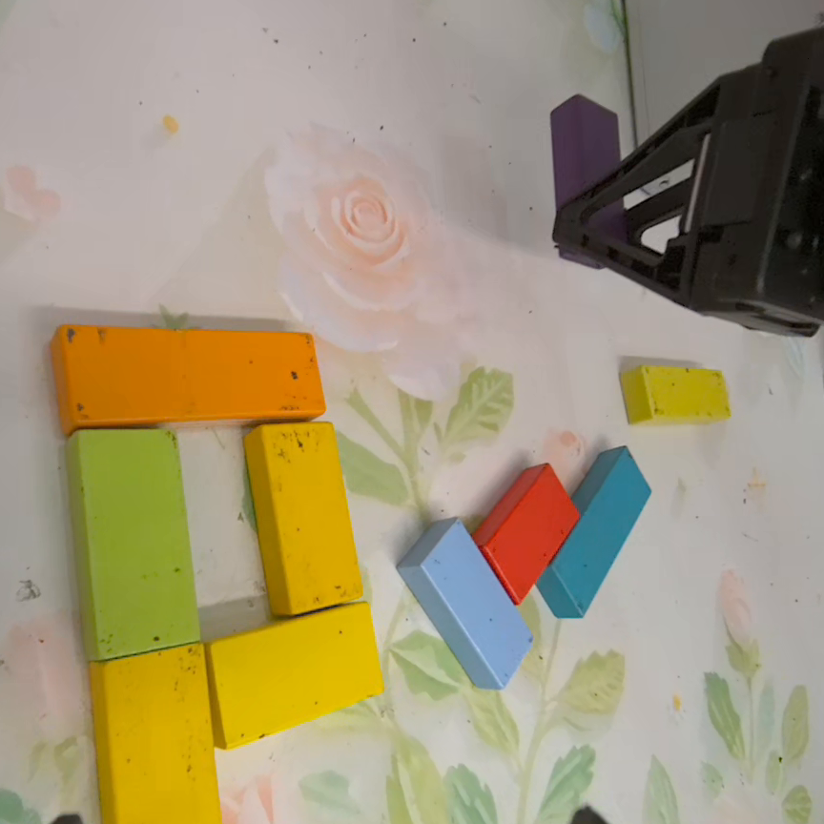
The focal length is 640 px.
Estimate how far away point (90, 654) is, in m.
0.18
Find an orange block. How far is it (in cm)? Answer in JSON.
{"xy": [188, 376], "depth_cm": 20.1}
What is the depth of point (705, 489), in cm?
39.1
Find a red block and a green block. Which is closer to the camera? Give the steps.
Red block: pixel (526, 530), depth ≈ 27.4 cm
Green block: pixel (133, 543), depth ≈ 18.2 cm
Compare the depths: 18.2 < 27.4
Closer to the camera: green block
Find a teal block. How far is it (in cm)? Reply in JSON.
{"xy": [595, 530], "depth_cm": 30.0}
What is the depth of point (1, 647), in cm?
17.2
